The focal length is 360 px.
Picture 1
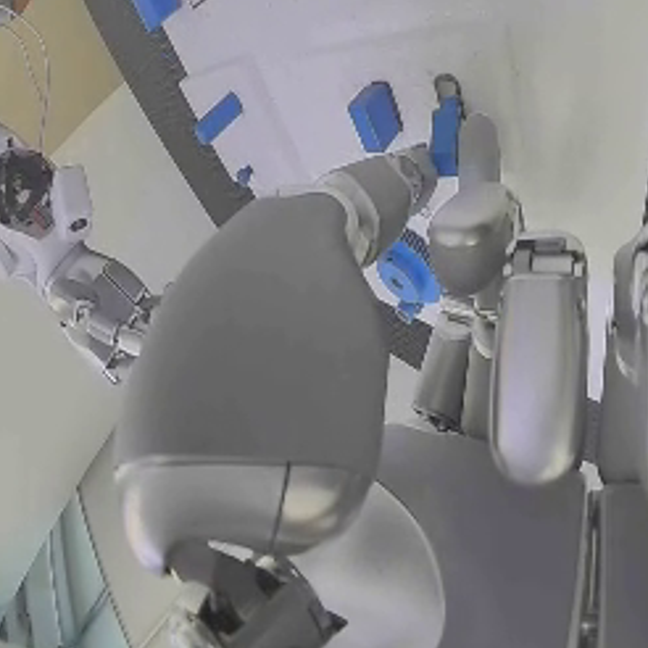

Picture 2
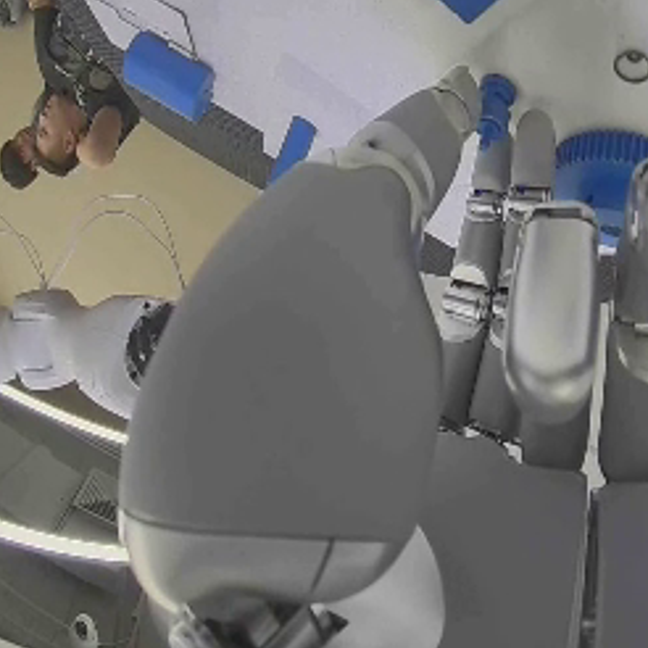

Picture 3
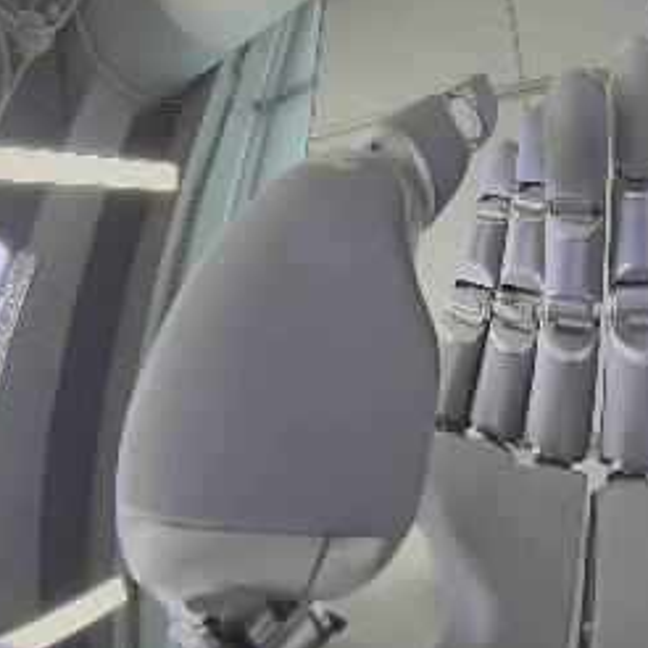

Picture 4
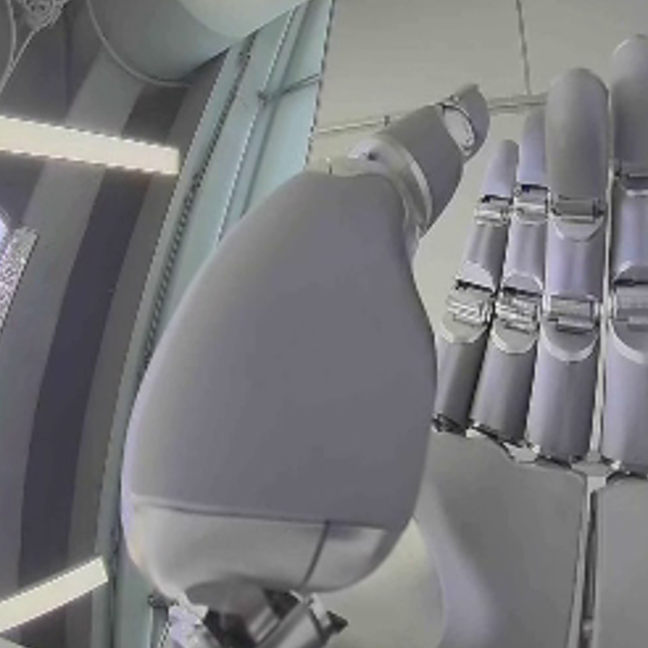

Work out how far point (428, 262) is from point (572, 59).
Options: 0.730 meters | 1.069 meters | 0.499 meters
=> 0.730 meters
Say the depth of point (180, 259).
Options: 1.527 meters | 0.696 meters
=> 1.527 meters
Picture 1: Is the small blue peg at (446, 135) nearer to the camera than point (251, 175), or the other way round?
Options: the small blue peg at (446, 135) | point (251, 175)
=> the small blue peg at (446, 135)
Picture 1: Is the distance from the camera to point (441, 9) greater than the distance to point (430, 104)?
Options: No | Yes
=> No
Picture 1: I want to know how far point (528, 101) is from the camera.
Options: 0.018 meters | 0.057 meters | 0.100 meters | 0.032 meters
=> 0.100 meters
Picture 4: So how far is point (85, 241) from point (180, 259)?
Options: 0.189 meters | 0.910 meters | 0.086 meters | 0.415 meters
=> 0.415 meters
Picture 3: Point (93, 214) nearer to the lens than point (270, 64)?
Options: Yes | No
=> Yes
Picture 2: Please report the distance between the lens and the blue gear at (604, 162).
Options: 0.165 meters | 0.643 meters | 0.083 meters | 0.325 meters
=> 0.083 meters
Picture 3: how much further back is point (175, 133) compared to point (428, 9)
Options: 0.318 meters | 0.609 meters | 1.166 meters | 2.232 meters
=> 0.609 meters
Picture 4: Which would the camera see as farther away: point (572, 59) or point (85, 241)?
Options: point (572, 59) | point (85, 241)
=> point (85, 241)
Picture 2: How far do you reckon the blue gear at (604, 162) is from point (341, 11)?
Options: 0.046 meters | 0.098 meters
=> 0.098 meters
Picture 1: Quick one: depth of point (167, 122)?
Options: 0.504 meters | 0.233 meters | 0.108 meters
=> 0.504 meters
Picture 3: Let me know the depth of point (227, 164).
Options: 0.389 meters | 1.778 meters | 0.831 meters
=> 1.778 meters
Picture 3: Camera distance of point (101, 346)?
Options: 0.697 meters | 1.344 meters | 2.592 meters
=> 1.344 meters
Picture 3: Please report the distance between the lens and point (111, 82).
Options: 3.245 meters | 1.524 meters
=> 1.524 meters
